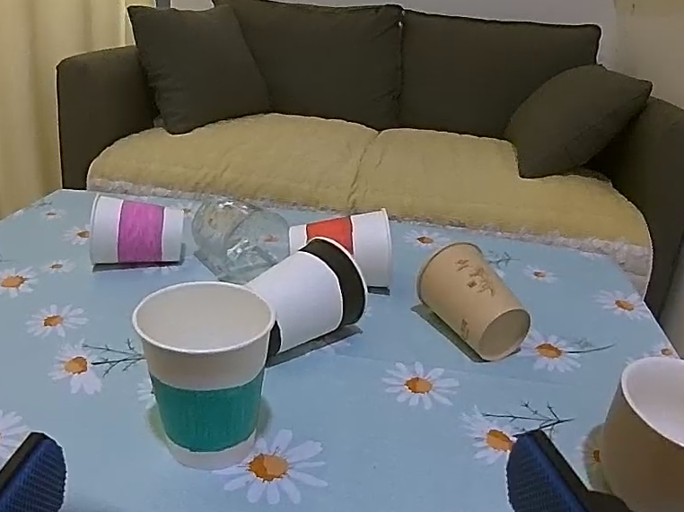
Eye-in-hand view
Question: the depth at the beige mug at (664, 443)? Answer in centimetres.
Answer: About 22.7 centimetres.

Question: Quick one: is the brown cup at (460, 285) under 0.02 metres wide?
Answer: No

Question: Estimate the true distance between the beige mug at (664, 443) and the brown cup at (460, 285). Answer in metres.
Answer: roughly 0.217 metres

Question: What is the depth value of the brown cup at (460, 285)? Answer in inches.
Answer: I'd estimate 16.5 inches.

